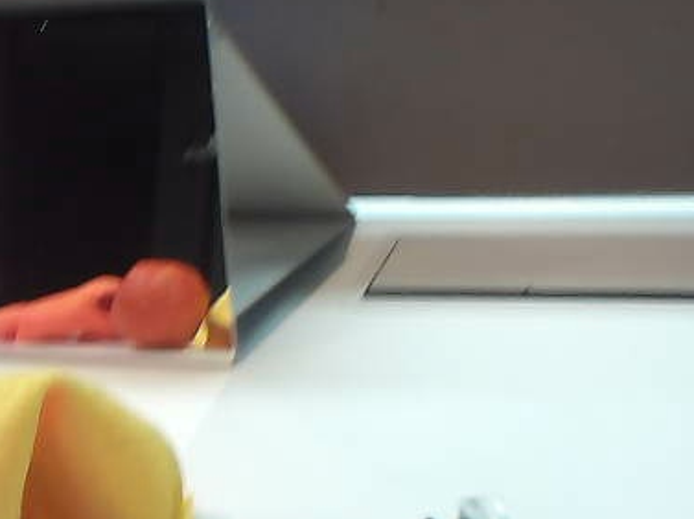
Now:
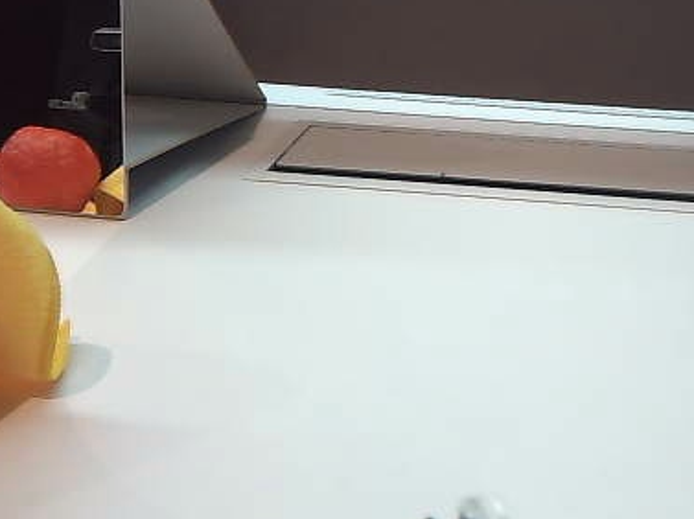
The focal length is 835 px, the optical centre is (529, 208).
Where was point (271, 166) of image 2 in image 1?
[365, 291]
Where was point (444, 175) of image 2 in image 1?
[531, 288]
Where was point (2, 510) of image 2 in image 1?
out of view
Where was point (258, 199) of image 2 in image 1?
[355, 330]
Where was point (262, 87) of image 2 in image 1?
[352, 202]
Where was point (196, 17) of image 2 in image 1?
[286, 152]
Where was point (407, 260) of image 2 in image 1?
[501, 396]
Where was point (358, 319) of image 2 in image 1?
[458, 471]
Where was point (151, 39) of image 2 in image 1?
[247, 176]
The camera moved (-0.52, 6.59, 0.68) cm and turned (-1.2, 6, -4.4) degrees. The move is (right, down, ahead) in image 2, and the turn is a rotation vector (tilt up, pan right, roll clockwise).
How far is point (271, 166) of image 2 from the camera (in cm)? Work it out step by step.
In image 1: (365, 291)
Lens distortion: small
With the camera's turn undone = (365, 291) rotated by (1.2, -6, 4.4) degrees = (267, 259)
Parallax in y = 259 − 166 = 93 px
Pixels from centre = 259 − 208 = 51 px
Depth = (focal length × move down − pixels from centre × move ahead) / parallax = (835 × 6.59 − 51 × 0.68) / 93 = (5502.65 − 34.68) / 93 = 5467.97 / 93 = 58.8 cm
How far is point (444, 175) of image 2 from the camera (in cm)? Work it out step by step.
In image 1: (531, 288)
Lens distortion: small
With the camera's turn undone = (531, 288) rotated by (1.2, -6, 4.4) degrees = (438, 267)
Parallax in y = 267 − 175 = 92 px
Pixels from centre = 267 − 208 = 59 px
Depth = (focal length × move down − pixels from centre × move ahead) / parallax = (835 × 6.59 − 59 × 0.68) / 92 = (5502.65 − 40.12) / 92 = 5462.53 / 92 = 59.4 cm
